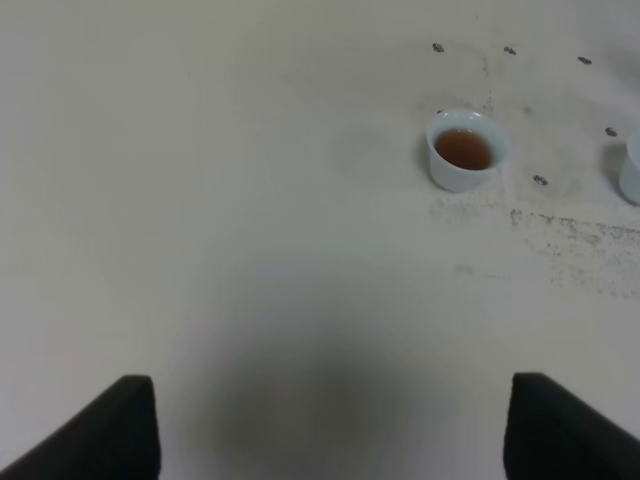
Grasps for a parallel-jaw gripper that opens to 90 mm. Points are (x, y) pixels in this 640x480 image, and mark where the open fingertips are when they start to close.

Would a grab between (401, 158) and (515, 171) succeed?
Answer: Yes

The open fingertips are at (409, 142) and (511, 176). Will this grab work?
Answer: Yes

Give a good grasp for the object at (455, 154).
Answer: [[405, 144], [511, 186]]

